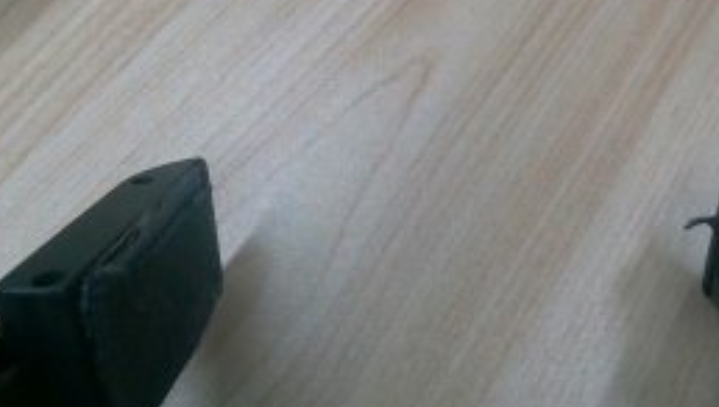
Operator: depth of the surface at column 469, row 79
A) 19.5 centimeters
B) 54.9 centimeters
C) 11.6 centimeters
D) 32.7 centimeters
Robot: C
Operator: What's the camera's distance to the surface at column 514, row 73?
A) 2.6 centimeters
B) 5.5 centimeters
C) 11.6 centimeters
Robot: C
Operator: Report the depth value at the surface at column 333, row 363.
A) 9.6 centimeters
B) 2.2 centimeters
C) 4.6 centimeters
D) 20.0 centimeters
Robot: A
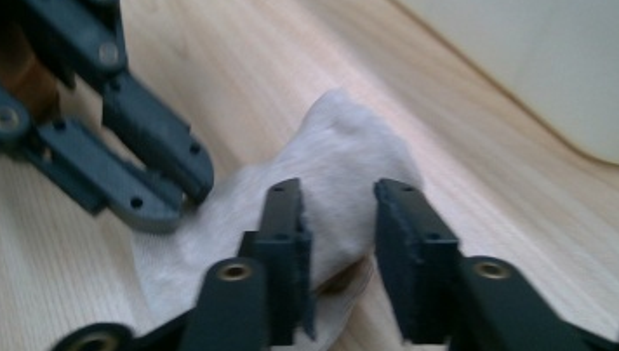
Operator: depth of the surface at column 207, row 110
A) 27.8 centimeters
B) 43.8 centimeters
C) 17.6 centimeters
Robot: C
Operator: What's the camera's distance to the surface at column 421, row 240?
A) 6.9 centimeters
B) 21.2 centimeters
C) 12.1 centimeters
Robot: A
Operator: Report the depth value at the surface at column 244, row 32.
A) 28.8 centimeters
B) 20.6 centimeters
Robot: B
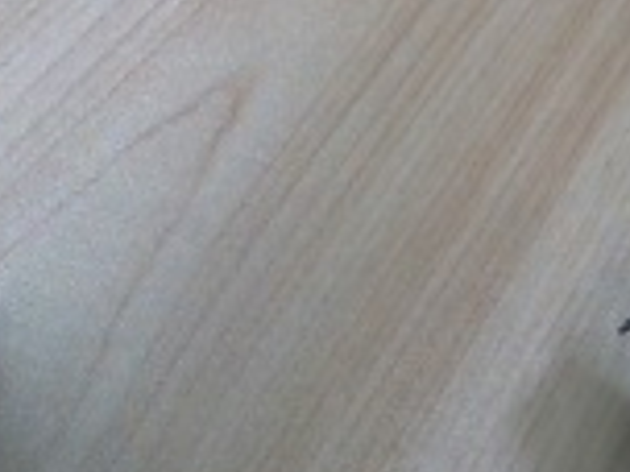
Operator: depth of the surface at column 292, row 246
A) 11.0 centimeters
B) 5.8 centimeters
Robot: A
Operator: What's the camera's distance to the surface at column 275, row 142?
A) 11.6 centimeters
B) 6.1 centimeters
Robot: A
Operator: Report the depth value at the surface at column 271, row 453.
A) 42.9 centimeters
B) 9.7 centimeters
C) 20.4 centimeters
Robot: B
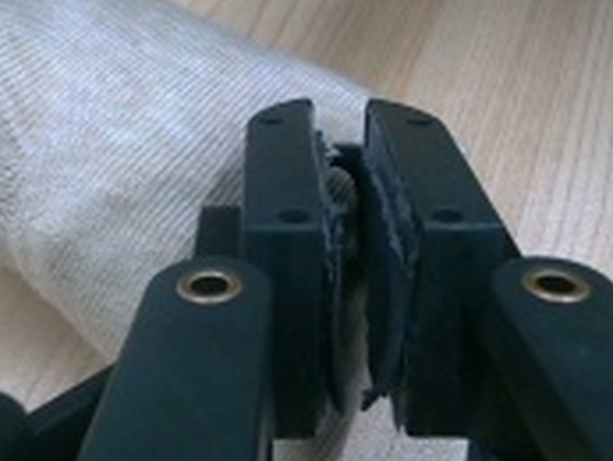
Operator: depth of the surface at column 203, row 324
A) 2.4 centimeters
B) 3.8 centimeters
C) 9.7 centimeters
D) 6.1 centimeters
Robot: D
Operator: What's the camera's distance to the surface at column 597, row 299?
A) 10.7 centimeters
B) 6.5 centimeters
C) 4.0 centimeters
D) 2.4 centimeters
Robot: B
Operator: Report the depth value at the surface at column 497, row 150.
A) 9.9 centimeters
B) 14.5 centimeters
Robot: B
